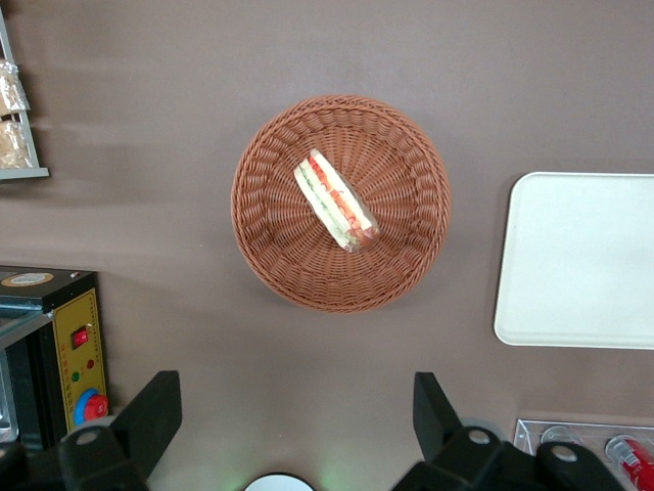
<question>Which way to the basket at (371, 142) from the tool tip, left or right?
A: left
B: right</question>
<answer>B</answer>
<question>Given the gripper's current pointing direction, how far ahead of the fingertips is the basket?
A: 409 mm
B: 237 mm
C: 79 mm
D: 137 mm</question>
<answer>A</answer>
